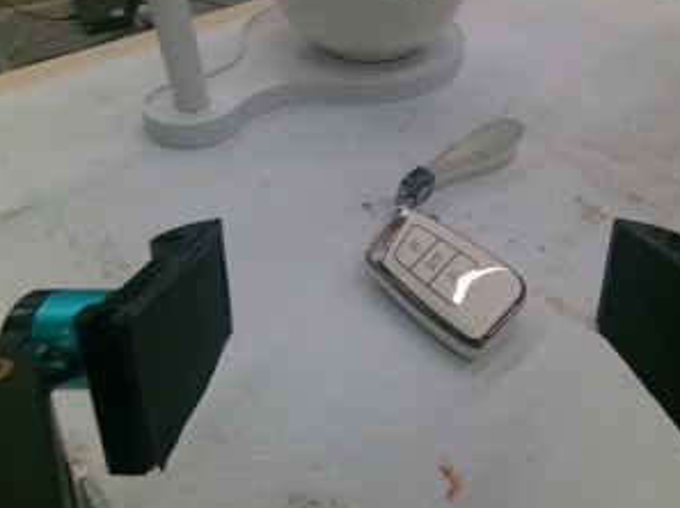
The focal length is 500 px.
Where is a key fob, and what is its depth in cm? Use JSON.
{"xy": [443, 278], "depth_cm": 20.1}
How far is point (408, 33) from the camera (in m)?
0.313
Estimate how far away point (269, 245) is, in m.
0.236
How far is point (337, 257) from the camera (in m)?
0.231
